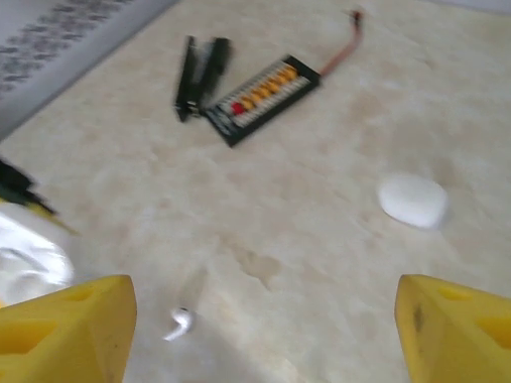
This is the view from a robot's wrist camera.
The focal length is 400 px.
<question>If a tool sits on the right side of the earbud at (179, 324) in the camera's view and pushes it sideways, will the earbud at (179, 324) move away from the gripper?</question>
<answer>Yes</answer>
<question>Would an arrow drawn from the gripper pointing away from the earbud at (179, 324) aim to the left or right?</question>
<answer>Right</answer>
